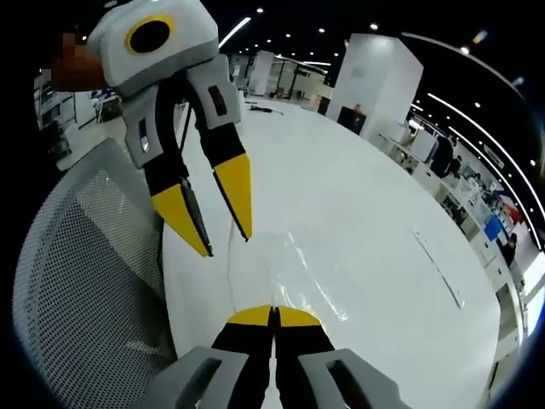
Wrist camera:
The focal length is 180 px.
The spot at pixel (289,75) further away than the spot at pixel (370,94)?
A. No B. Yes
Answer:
B.
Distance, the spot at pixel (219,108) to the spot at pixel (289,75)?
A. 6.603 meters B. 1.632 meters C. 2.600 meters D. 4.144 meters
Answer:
A.
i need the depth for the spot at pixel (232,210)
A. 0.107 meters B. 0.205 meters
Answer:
A.
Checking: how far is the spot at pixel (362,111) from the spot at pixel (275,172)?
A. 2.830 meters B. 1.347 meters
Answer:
A.
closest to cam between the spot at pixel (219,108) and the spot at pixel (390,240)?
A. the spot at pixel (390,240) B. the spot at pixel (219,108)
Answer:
B.
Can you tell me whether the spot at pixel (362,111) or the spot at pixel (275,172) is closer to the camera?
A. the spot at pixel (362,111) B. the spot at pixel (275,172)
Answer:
B.
